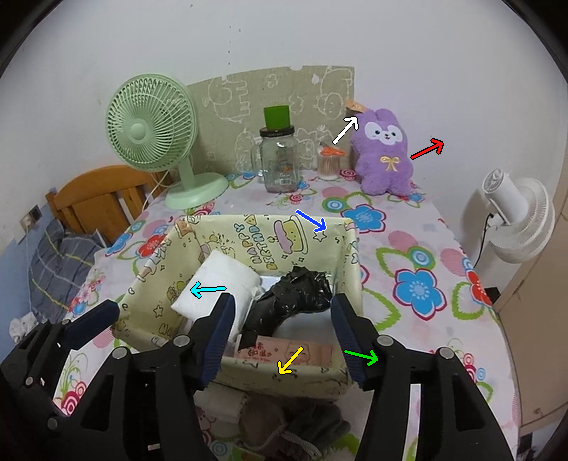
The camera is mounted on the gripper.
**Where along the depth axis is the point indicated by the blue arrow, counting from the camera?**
0.215 m

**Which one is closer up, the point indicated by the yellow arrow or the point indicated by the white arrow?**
the point indicated by the yellow arrow

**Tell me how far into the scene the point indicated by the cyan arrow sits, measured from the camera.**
0.204 m

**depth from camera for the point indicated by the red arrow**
0.448 m

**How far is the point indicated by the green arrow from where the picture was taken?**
0.067 m

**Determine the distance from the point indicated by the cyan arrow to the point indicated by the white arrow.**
0.489 m

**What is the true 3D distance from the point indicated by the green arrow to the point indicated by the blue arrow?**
0.159 m

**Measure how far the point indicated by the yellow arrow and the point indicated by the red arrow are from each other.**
0.667 m

